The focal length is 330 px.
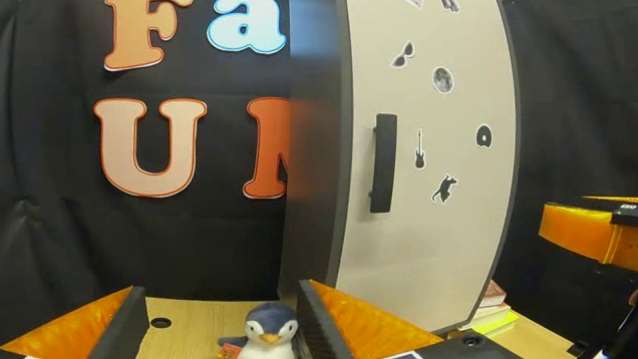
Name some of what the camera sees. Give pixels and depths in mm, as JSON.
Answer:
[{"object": "plush penguin", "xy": [265, 347], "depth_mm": 553}, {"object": "cabinet", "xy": [420, 129], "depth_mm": 470}]

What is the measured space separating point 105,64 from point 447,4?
2.922 ft

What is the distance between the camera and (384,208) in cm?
44.0

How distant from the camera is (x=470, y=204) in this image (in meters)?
0.532

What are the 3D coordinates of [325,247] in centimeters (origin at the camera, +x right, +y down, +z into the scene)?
(1.4, 11.8, 49.4)

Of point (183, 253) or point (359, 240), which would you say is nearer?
point (359, 240)

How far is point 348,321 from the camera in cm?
12.3

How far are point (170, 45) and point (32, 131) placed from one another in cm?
50.8

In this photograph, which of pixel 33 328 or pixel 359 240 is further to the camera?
pixel 33 328

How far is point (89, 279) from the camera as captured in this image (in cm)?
84.5

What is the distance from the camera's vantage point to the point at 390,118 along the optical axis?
0.419m

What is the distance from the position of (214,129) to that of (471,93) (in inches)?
25.93

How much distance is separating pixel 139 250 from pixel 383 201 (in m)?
0.773

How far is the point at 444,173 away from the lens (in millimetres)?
499

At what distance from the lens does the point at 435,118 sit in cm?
47.6

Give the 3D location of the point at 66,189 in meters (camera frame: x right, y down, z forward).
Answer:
(-0.738, 0.054, 0.754)

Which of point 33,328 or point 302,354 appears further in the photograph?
point 33,328

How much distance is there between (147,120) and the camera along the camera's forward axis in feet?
2.595
